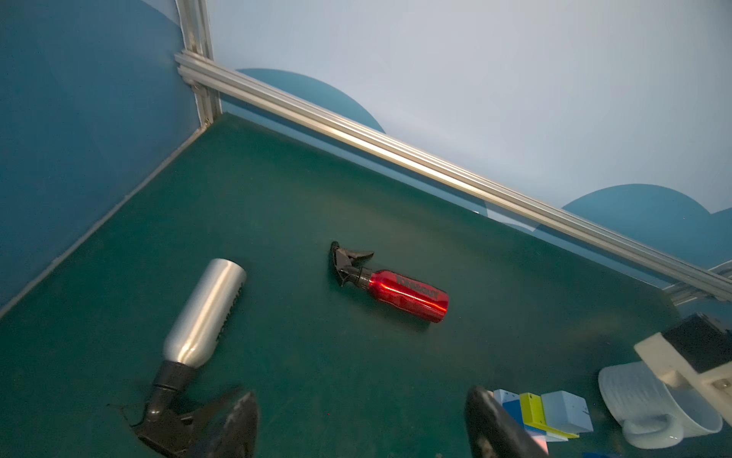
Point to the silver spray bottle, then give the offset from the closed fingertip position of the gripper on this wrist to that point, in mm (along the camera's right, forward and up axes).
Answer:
(206, 313), offset (-163, 179, -10)

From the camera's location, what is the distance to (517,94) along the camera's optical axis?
0.411 meters

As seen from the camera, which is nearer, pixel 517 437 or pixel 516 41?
pixel 517 437

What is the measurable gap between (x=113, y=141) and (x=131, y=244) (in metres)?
0.143

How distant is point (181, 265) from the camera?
0.335 metres

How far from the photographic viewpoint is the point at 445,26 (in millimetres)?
367

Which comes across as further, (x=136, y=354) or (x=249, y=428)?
(x=136, y=354)

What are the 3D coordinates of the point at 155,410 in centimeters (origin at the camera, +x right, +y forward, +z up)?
(-18.3, 22.9, -13.1)

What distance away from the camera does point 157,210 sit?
366 millimetres

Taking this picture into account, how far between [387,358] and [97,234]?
40.2 cm

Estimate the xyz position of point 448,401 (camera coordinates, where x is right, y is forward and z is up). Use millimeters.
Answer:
(118, 342, -185)

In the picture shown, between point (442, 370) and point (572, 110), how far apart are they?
43.6 centimetres

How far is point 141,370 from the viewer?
0.264 meters

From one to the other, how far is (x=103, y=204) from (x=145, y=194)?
5.2 cm

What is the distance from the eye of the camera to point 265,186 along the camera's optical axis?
447mm

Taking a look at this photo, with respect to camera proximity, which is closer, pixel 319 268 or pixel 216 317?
pixel 216 317

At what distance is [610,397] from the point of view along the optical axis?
0.394 metres

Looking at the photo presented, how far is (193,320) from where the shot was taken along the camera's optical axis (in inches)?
10.47
